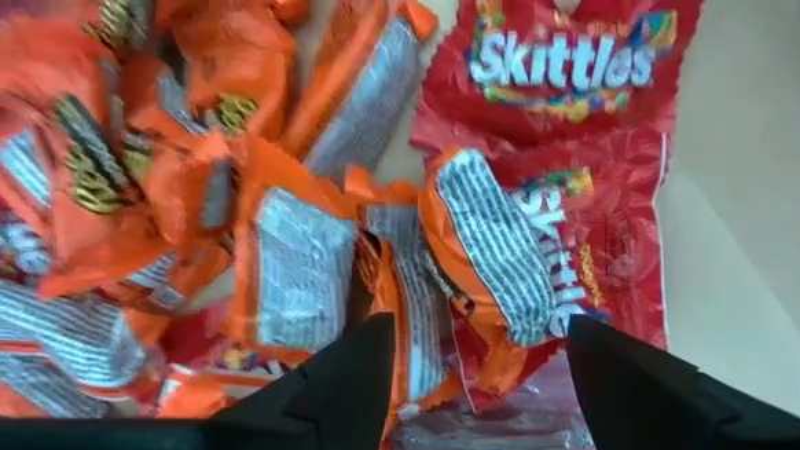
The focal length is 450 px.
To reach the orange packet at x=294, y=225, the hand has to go left.
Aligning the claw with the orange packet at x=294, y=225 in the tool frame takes 0.049 metres left and 0.021 metres up.
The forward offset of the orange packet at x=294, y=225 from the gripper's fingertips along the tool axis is 0.016 metres.
